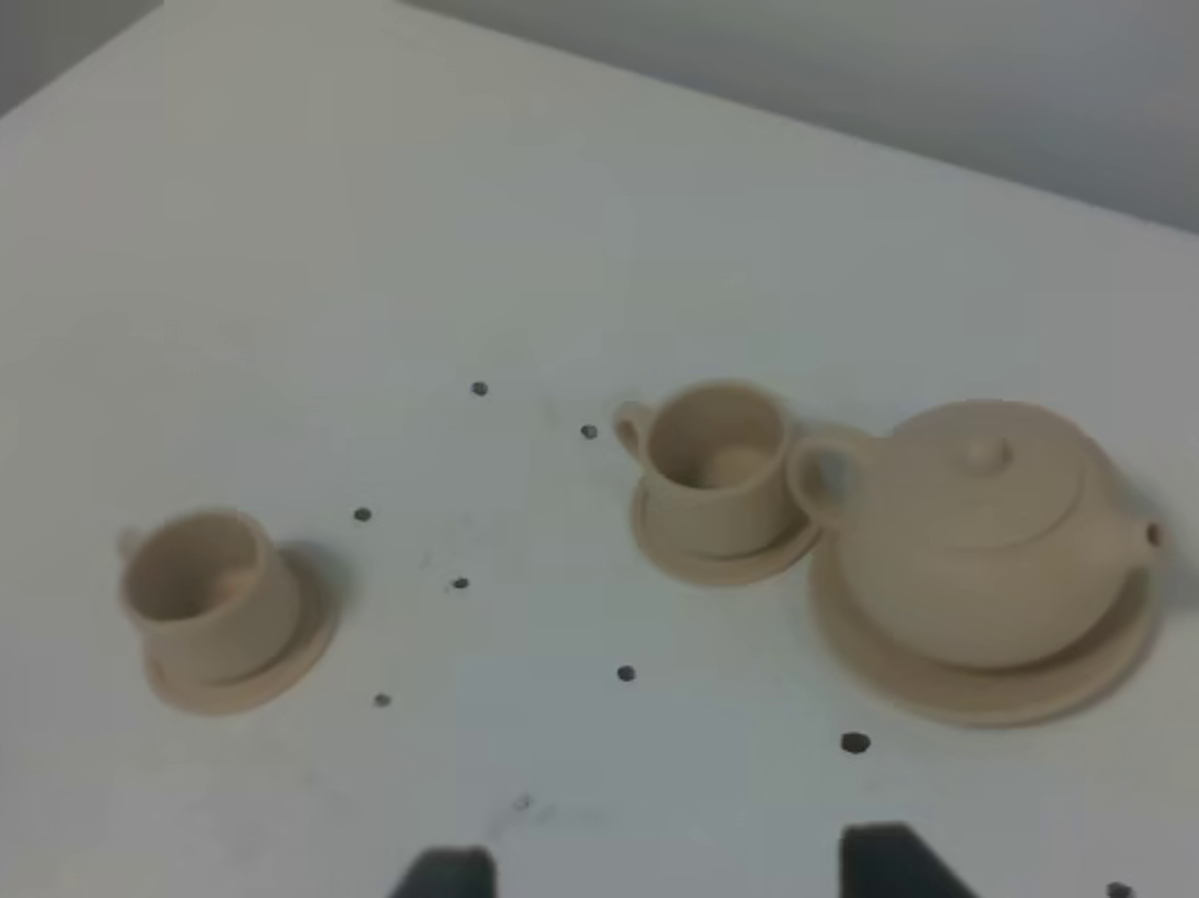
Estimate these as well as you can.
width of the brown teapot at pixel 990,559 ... 8 centimetres
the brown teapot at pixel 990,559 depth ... 40 centimetres
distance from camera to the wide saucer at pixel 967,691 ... 43 centimetres
